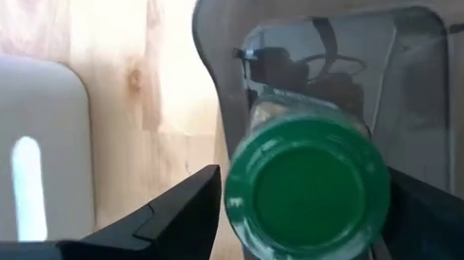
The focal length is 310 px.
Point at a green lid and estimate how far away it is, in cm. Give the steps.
Pixel: (307, 194)
Edges: (224, 192), (388, 192)
Span in the image = 388 - 224 = 164 px
Physical span ~ 4.1 cm
Depth = focal length * physical span / span in the image = 310 * 4.1 / 164 = 7.8 cm
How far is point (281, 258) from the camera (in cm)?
7.7
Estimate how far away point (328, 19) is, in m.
0.178
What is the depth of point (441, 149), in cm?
19.0
